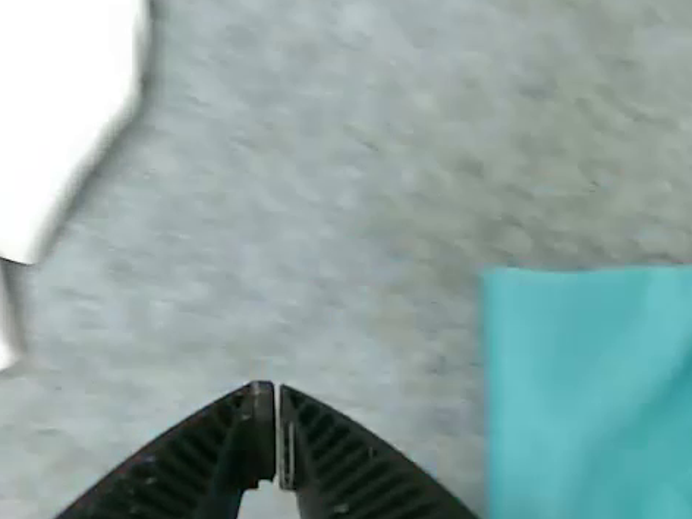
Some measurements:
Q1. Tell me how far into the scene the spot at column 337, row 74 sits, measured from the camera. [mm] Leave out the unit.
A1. 207

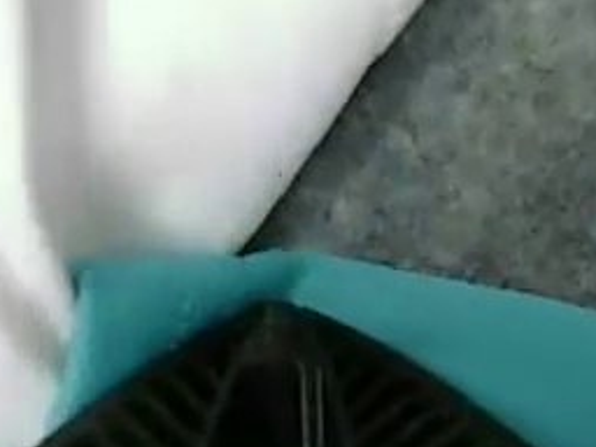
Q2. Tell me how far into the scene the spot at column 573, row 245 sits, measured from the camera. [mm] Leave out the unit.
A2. 116

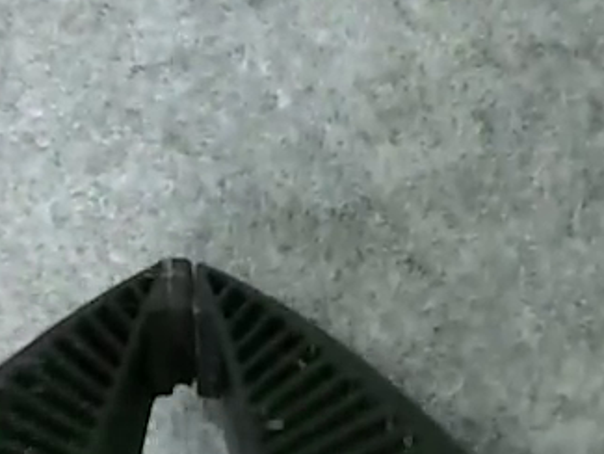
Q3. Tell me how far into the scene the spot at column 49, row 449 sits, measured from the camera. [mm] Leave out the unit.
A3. 90

